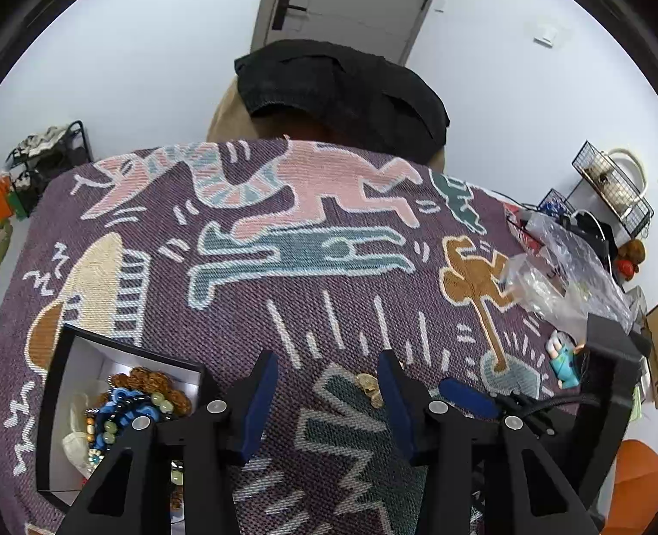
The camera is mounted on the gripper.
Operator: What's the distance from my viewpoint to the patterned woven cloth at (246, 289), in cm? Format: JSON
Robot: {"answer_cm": 21.1}
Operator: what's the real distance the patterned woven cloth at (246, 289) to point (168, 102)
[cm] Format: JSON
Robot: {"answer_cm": 150.6}
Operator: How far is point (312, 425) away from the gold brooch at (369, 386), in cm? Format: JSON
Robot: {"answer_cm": 5.1}
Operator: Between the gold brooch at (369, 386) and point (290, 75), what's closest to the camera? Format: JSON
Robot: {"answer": "gold brooch at (369, 386)"}
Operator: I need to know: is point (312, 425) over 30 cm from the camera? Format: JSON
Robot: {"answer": false}
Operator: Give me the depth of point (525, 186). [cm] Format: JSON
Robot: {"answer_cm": 71.9}
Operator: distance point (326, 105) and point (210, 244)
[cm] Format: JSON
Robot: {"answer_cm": 38.0}
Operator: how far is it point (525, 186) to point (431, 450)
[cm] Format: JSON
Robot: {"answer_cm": 100.1}
